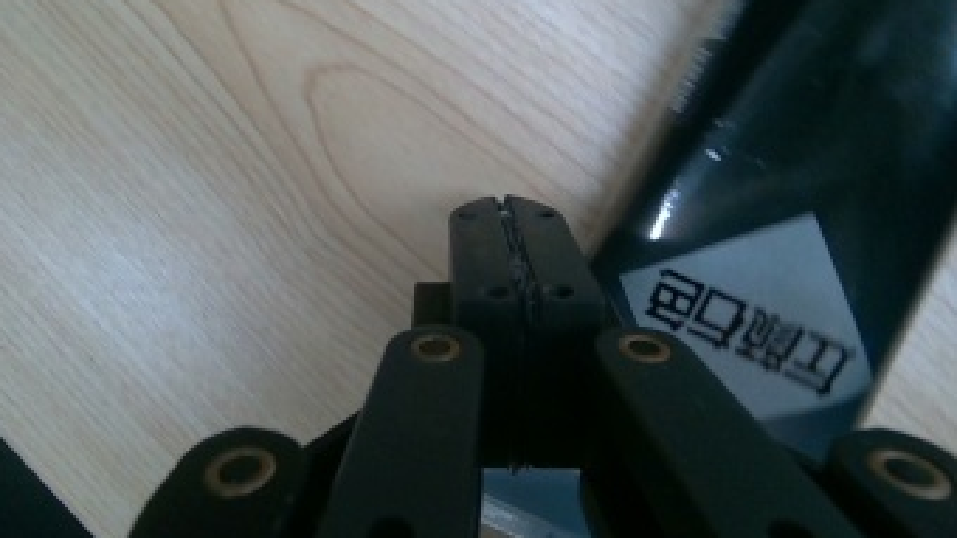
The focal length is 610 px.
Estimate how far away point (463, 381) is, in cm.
6.5
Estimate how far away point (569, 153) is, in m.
0.116
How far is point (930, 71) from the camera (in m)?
0.081
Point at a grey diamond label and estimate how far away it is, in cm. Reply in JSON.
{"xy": [747, 297], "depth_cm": 8.8}
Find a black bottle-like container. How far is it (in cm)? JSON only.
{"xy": [772, 246], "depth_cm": 8.7}
